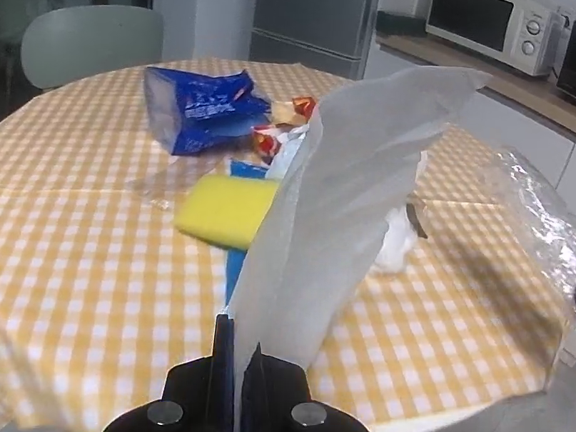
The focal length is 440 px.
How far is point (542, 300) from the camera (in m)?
0.35
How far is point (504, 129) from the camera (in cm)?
114.6
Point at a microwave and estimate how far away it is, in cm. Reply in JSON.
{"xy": [490, 23], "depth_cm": 117.6}
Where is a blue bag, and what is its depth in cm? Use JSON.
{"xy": [205, 108], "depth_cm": 45.8}
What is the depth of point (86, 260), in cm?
34.1
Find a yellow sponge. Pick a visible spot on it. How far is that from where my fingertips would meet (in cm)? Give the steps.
Where the fingertips would meet: at (233, 336), depth ≈ 13.1 cm
Yellow sponge: at (223, 211), depth ≈ 35.2 cm
Forward = object depth - fingertip depth = 35.2 - 13.1 = 22.1 cm
Right of the fingertips ≈ -0.8 cm
Down from the fingertips ≈ -4.4 cm
Total distance = √(forward² + right² + down²) = √(22.1² + (-0.8)² + (-4.4)²) = 22.5 cm
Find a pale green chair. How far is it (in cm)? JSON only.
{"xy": [85, 44], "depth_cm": 122.9}
